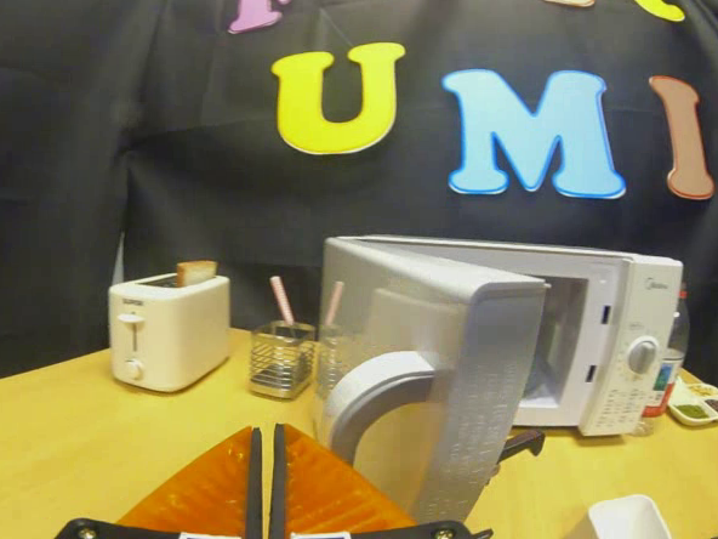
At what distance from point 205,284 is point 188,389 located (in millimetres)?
183

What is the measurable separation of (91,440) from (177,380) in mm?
176

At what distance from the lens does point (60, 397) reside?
386mm

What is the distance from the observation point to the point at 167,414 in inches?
16.11

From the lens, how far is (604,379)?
1.201 feet

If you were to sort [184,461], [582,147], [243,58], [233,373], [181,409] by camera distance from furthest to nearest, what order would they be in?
1. [243,58]
2. [582,147]
3. [233,373]
4. [181,409]
5. [184,461]

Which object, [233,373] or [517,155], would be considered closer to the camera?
[233,373]

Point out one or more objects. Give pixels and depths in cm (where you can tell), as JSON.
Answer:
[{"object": "wooden counter", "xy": [34, 440], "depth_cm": 27.2}, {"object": "toaster", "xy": [169, 330], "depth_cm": 46.7}, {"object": "curved handle", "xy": [368, 396]}, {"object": "small tray", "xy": [700, 402]}, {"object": "bread slice", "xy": [195, 272], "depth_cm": 56.5}, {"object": "microwave", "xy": [610, 330], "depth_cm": 36.7}]

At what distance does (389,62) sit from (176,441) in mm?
874

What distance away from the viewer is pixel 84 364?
0.513 m

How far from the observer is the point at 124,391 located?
453 mm

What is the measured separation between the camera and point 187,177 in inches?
35.44

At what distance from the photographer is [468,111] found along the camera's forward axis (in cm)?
71.7

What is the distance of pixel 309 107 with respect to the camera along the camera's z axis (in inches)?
31.85

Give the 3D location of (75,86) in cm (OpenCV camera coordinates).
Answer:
(-68.5, -55.0, 71.7)

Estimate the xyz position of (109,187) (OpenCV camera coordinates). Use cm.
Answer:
(-64.7, -25.7, 88.0)

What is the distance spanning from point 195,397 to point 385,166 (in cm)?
59.1

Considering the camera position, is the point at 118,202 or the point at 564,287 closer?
the point at 564,287
